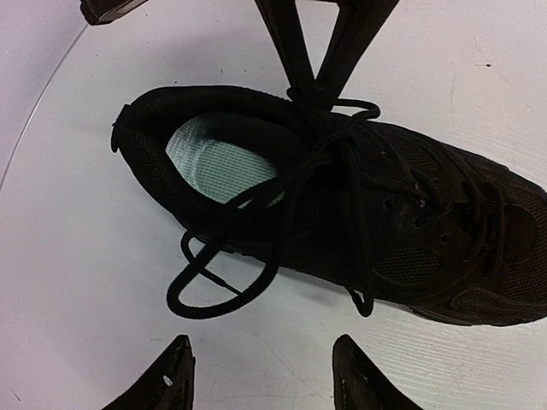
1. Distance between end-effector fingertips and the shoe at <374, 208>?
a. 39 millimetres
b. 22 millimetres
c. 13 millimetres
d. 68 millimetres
d
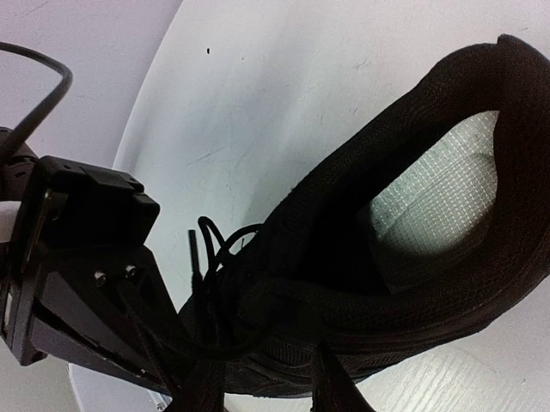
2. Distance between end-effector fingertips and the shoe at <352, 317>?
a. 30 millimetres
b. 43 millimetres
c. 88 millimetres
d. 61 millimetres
a
